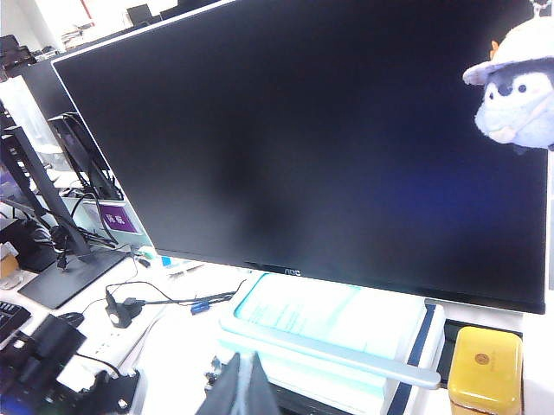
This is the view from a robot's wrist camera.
**Question:** In which direction and by how much should the end effector translate sideways to align with the monitor at pixel (x=303, y=147)? Use a full sentence.
**Answer:** Laterally, the monitor at pixel (x=303, y=147) lies away from the gripper tips by 0.9 inches to the right.

**Question:** Estimate how much forward motion is left before the fingertips draw level with the monitor at pixel (x=303, y=147). Use a full sentence.
**Answer:** Looking down the gripper's axis, the fingertips are behind the monitor at pixel (x=303, y=147) by 11.3 inches.

